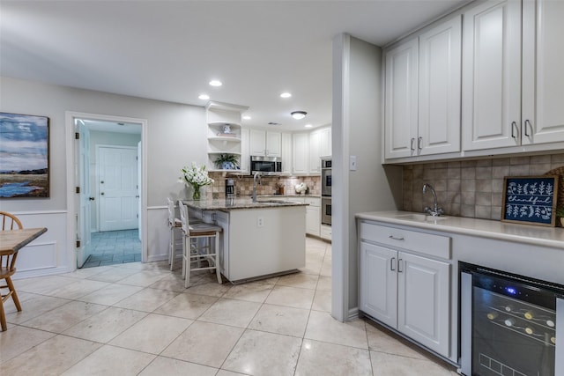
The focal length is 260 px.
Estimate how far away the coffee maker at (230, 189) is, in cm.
471.1
